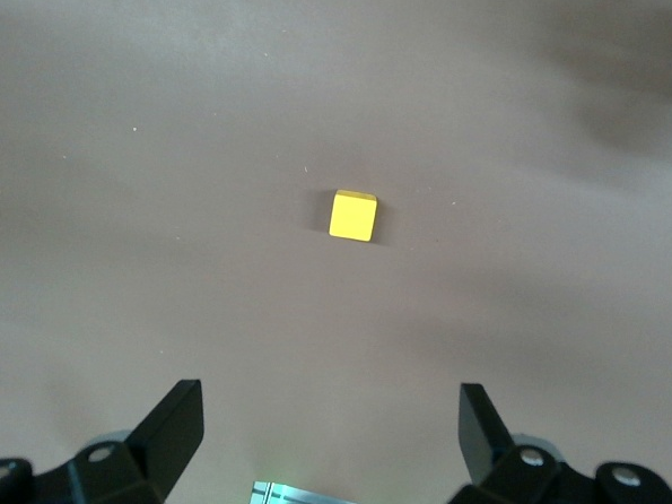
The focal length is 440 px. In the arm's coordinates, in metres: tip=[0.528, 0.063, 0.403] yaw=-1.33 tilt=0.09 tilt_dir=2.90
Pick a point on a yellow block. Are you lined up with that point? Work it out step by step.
Yellow block: pixel (355, 209)
Where the gripper would land: (364, 225)
Gap right in the image ≈ -0.011 m
Gap up in the image ≈ 0.019 m
Image right, in the arm's axes = (cos(yaw), sin(yaw)) = (cos(-1.33), sin(-1.33)) = (0.238, -0.971)
Image up, in the arm's axes = (-sin(yaw), cos(yaw)) = (0.971, 0.238)
Move = gap right * image right + gap up * image up = -0.011 * (0.238, -0.971) + 0.019 * (0.971, 0.238) = (0.016, 0.015) m
Goal = tip + move = (0.528, 0.063) + (0.016, 0.015) = (0.544, 0.078) m
Length of the move = sqrt(0.016^2 + 0.015^2) = 0.022 m
Lined up (within 0.02 m)? 0.022 >= 0.02, so no
